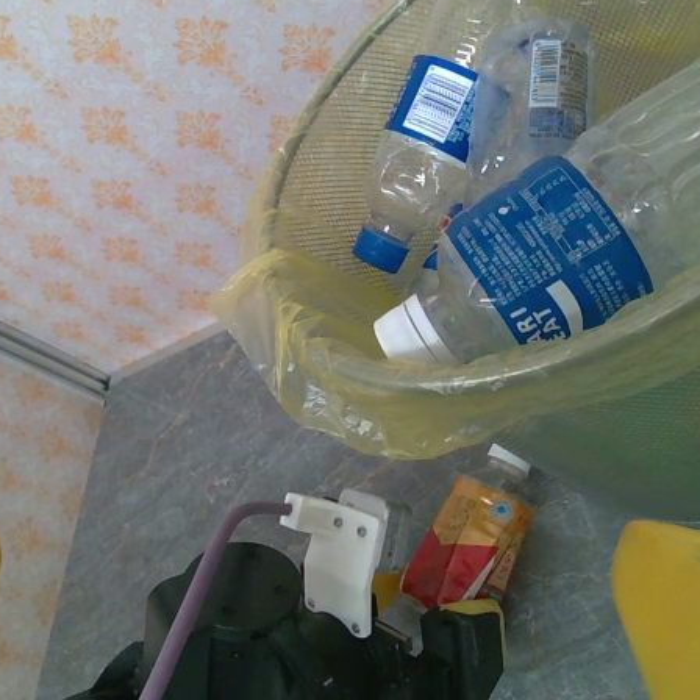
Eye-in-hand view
depth from camera for the bin @ <316, 360>
Measure in metres. No need to be exact.
Answer:
In camera coordinates, the bin @ <316, 360> has a depth of 0.25 m.
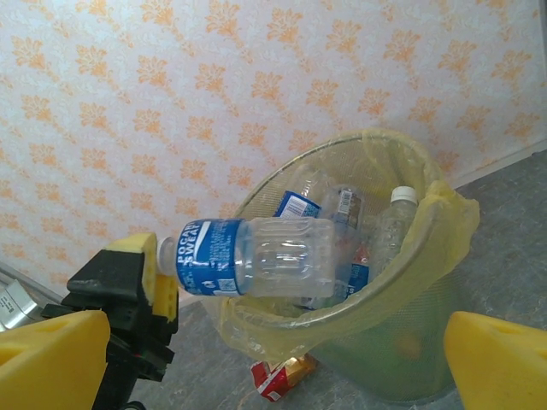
depth from camera for the red-orange labelled bottle @ <362, 254>
Measure in metres. No need to be exact.
Answer:
In camera coordinates, the red-orange labelled bottle @ <362, 254> has a depth of 0.41 m.
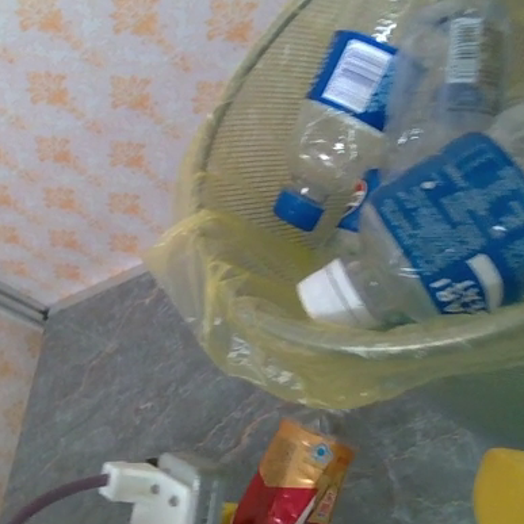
depth from camera for the white cap @ <336, 295>
Measure in metres. No need to be exact.
Answer:
In camera coordinates, the white cap @ <336, 295> has a depth of 0.21 m.
